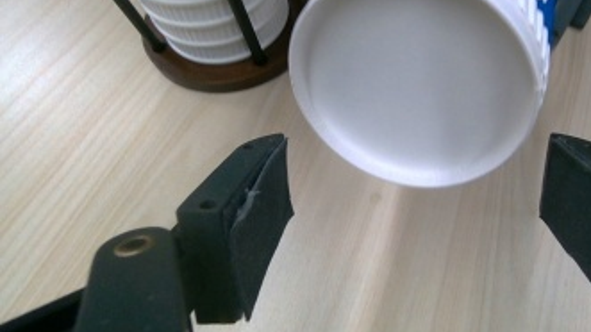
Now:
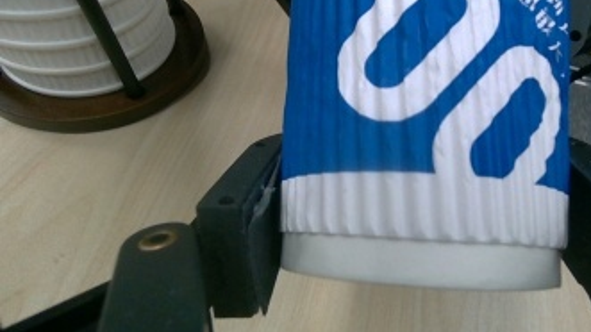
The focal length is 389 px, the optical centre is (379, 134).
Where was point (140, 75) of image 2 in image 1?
[263, 46]
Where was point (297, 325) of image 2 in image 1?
[389, 257]
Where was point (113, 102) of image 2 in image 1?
[244, 68]
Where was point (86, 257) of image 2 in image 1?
hidden
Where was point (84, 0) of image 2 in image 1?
out of view
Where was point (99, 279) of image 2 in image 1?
hidden
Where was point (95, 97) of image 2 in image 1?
[231, 64]
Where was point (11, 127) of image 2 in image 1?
[175, 88]
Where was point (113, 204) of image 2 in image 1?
hidden
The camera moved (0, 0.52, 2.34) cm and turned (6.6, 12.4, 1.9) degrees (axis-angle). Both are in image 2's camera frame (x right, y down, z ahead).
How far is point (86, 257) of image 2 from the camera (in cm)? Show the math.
Match in image 1: hidden, so can't triangulate
Depth ≈ 15.4 cm
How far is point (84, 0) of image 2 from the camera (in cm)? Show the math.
Match in image 1: out of view, so can't triangulate
Depth ≈ 14.3 cm
